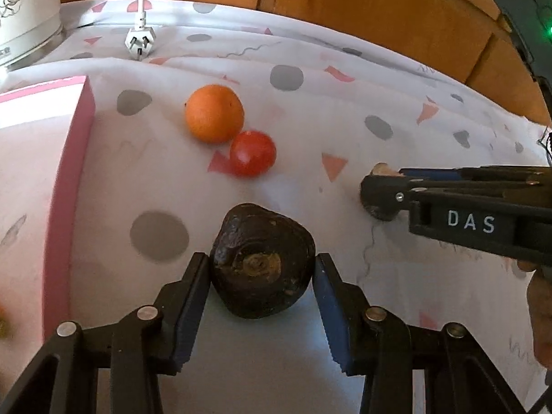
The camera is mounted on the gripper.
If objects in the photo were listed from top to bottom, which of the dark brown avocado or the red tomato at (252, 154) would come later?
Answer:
The dark brown avocado
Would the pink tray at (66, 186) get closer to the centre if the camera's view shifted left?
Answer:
Yes
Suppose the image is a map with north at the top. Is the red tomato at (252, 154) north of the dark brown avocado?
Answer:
Yes
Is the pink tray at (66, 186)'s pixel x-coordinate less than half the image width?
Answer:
Yes
